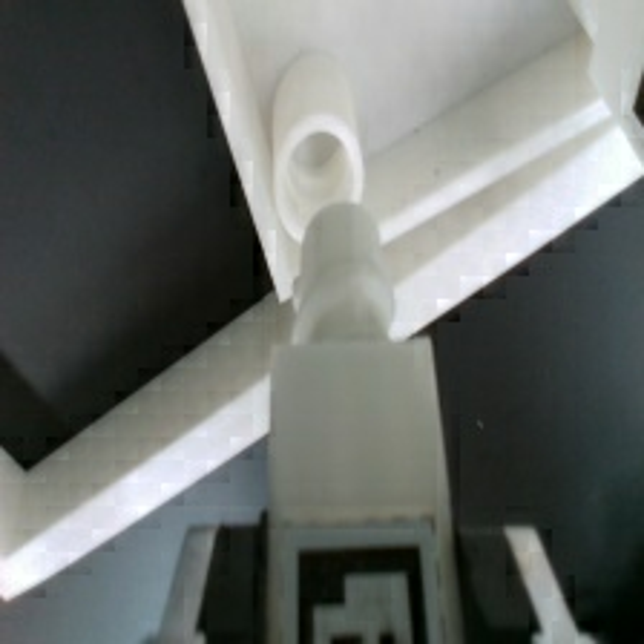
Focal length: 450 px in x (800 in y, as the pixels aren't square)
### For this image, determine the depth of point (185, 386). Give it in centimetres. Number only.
22.3

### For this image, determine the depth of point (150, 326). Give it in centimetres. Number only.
22.1

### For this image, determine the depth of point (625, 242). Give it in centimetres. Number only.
23.9

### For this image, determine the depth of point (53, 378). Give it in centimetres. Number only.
22.7

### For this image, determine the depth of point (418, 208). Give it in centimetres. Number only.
17.7

